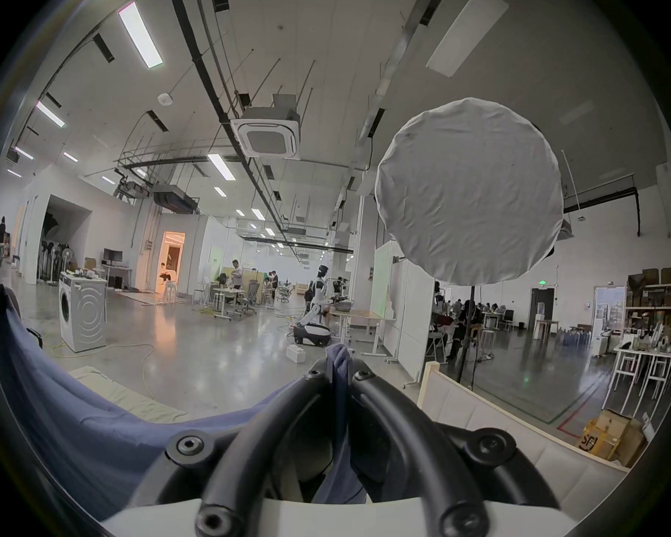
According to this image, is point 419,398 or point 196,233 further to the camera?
point 196,233

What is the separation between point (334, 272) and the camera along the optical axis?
7.38 m

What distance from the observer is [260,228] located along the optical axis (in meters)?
7.48

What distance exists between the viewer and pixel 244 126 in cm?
239.9

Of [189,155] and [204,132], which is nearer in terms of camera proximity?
[204,132]

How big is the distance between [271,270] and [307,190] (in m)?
3.46

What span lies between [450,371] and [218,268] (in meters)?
7.58

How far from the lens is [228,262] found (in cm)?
684.3

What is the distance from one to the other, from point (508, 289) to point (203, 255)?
40.285ft

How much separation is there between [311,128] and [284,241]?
395.4cm

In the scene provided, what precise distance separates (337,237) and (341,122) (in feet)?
13.14

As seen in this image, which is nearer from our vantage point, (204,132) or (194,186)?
(204,132)

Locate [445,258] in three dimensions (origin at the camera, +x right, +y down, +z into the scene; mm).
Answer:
(505, -50, 872)

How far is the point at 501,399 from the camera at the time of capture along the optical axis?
1818 millimetres

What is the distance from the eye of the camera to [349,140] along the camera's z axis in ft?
16.44

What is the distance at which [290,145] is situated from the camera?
2878 mm

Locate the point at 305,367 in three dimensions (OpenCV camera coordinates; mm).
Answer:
(-431, 1402, 2727)

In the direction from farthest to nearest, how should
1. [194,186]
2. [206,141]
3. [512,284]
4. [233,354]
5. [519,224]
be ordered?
[512,284]
[194,186]
[206,141]
[233,354]
[519,224]

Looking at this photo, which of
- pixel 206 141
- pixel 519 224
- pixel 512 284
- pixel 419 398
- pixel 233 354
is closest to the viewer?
pixel 519 224

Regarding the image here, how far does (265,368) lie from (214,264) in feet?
18.45

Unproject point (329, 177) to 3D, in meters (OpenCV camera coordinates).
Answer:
(-0.225, -3.223, 6.924)

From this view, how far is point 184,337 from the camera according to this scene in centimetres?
285.2

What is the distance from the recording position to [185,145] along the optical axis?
481.4 cm
